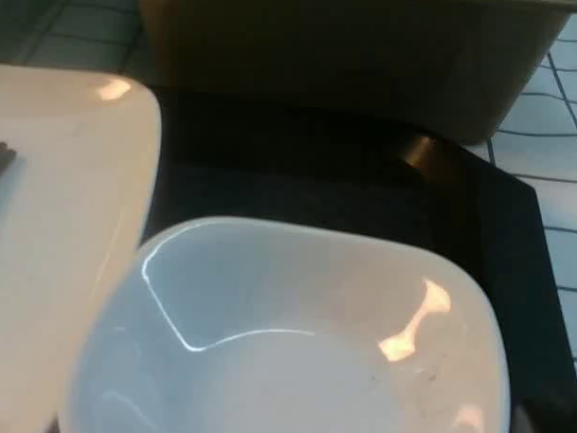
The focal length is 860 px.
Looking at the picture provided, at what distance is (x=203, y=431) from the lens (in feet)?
0.877

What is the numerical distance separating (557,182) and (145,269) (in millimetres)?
220

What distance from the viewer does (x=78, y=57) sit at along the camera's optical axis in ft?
1.506

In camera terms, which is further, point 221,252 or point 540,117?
point 540,117

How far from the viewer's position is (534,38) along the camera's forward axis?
1.236ft

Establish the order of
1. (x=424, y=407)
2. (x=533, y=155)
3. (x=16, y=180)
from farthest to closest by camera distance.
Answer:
(x=533, y=155), (x=16, y=180), (x=424, y=407)

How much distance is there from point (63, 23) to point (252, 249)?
0.816 ft

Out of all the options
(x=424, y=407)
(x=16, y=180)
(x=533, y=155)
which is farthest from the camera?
(x=533, y=155)

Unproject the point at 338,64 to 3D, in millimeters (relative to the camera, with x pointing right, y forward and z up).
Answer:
(23, 394, 69)

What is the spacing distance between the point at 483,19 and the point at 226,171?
0.129m

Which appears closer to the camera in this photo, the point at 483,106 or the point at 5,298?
the point at 5,298

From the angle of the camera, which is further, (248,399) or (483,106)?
(483,106)

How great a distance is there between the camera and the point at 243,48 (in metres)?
0.392

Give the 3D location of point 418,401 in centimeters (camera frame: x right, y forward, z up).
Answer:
(4.2, 27.8, -6.0)

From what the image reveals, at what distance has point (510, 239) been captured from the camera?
32.5cm

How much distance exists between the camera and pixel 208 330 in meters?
0.294

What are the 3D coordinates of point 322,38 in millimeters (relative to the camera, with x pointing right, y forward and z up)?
(15, 382, 79)

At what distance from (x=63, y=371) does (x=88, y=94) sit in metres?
0.152

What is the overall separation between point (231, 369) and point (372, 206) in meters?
0.117

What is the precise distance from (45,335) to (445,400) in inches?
5.29

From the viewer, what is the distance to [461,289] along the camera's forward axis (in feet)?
0.935

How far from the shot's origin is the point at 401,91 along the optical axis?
1.328ft

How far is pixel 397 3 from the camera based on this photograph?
1.192 ft
